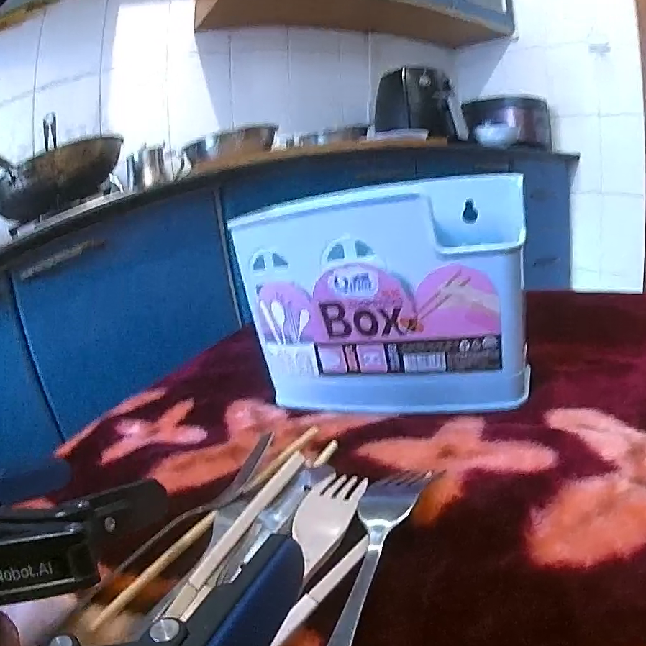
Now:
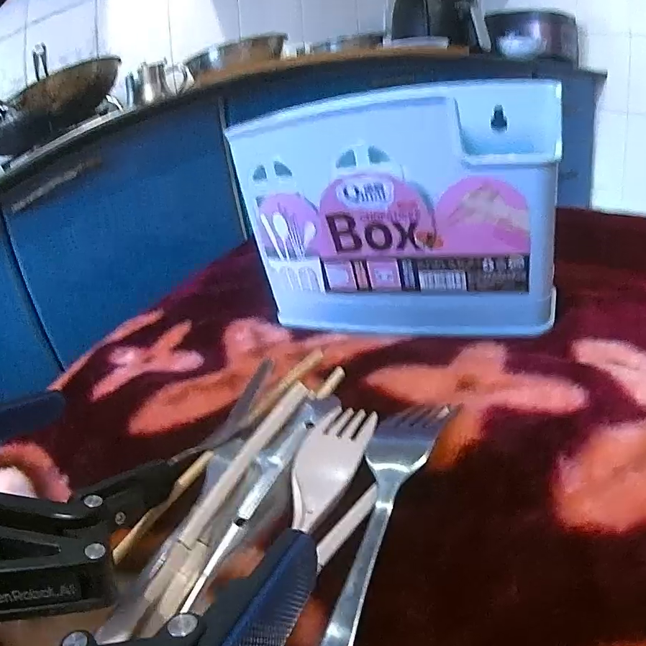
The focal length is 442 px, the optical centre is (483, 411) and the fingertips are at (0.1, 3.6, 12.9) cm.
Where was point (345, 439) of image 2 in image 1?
[339, 500]
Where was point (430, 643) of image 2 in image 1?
out of view
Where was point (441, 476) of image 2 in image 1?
[424, 529]
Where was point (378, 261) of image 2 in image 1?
[366, 345]
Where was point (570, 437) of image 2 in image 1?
[541, 491]
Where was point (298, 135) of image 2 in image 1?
[292, 229]
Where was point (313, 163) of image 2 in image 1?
[306, 254]
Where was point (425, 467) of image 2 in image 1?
[410, 519]
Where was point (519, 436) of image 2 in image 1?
[494, 493]
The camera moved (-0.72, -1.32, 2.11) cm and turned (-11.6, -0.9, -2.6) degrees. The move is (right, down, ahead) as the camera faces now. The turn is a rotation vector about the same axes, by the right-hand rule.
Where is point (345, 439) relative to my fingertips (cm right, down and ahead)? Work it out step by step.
Same point in image 1: (339, 500)
Lens distortion: too large to triangulate
Estimated depth ≈ 17.2 cm
Right of the camera ≈ -5.6 cm
Down from the camera ≈ 1.1 cm
From the fingertips = (right, down, depth) − fingertips = (-5.6, 1.1, 17.2) − (0.1, 3.6, 12.9) = (-5.7, -2.5, 4.3) cm
Between the fingers? no
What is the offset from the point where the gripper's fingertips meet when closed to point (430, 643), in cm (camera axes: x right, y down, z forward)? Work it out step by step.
Same point in image 1: out of view, so can't triangulate
Estimated depth ≈ 11.5 cm
Right of the camera ≈ -1.5 cm
Down from the camera ≈ 6.7 cm
From the fingertips = (right, down, depth) − fingertips = (-1.5, 6.7, 11.5) − (0.1, 3.6, 12.9) = (-1.6, 3.1, -1.4) cm
Between the fingers? no
